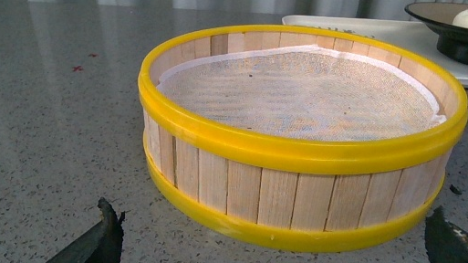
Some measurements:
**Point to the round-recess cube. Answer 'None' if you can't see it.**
None

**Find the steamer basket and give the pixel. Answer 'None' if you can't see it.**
[301, 142]

